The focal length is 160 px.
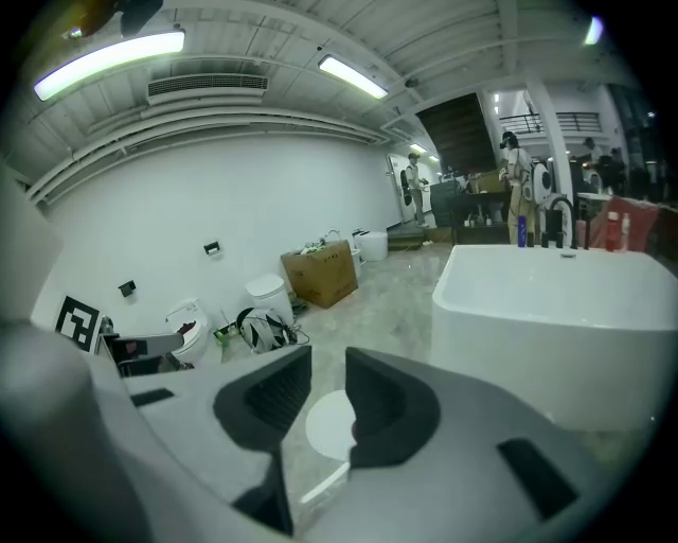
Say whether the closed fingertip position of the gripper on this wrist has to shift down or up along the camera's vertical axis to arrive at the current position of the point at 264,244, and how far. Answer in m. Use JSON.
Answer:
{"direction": "up", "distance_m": 0.402}

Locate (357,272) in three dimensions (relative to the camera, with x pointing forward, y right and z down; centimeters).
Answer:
(235.6, 39.7, 2.5)

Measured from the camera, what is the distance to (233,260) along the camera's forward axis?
1.820m

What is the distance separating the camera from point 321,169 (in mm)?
2530

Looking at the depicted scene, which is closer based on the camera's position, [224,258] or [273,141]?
[224,258]

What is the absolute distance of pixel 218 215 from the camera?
166.0 cm

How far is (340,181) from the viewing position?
9.254ft

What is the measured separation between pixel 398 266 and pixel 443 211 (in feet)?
5.292

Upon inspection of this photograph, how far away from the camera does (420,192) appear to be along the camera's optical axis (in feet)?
10.052

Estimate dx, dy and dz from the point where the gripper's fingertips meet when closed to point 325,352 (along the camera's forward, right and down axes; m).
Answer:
(1.046, -0.032, 0.581)

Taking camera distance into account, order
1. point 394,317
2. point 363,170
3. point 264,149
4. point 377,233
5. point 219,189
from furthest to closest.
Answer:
point 363,170, point 377,233, point 264,149, point 219,189, point 394,317

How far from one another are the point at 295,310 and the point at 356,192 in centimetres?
261.6

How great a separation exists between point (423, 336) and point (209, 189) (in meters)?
2.644

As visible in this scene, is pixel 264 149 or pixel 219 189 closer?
pixel 219 189

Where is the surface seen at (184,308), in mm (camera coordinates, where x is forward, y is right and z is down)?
(1256, -1467, 380)

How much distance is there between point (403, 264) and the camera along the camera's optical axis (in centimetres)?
236.1

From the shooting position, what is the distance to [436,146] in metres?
2.968

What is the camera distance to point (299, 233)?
2.369 m

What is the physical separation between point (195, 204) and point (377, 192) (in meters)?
3.631

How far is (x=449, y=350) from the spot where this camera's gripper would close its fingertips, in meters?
0.649

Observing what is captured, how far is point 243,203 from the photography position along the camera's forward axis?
1826 mm

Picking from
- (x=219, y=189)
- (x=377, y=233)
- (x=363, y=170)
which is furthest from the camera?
(x=363, y=170)

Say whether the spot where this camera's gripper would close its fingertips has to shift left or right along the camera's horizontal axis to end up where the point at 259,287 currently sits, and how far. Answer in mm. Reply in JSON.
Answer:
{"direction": "left", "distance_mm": 743}

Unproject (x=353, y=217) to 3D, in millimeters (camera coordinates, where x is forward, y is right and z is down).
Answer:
(3083, 448, -1046)

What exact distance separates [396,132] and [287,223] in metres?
3.415

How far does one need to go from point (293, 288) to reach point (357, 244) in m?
1.514

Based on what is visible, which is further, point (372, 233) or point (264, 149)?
point (372, 233)
